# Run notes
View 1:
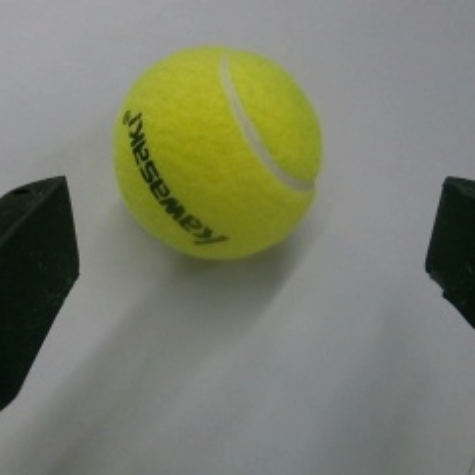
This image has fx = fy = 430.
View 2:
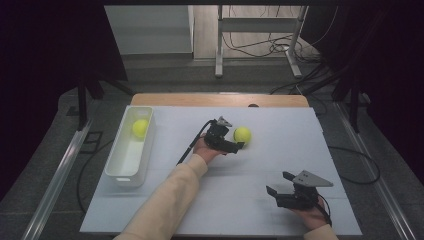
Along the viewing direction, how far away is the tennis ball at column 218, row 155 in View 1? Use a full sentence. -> The tennis ball at column 218, row 155 in View 1 appears at a camera distance of 11.0 cm.
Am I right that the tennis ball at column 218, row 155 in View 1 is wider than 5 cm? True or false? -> True.
